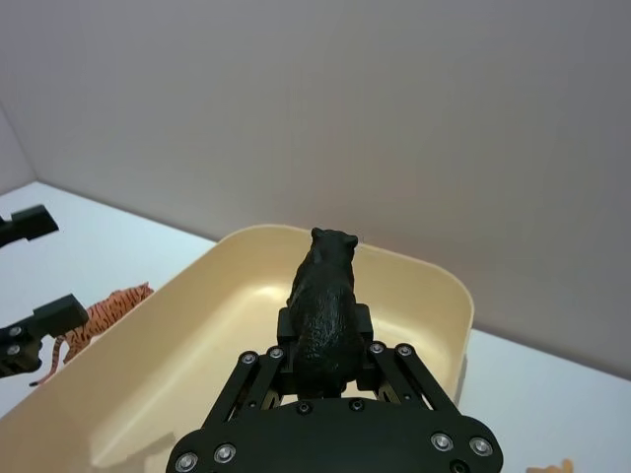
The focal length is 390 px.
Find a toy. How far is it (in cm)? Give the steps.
Pixel: (325, 290)
Endpoints: (290, 315), (355, 310)
Span in the image = √((355 − 290)² + (315 − 310)²) = 65 px
Real span ≈ 2.6 cm
Depth = focal length × real span / span in the image = 390 × 2.6 / 65 = 15.6 cm
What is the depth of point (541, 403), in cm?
31.6
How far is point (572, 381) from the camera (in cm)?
32.9
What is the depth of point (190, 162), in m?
0.461
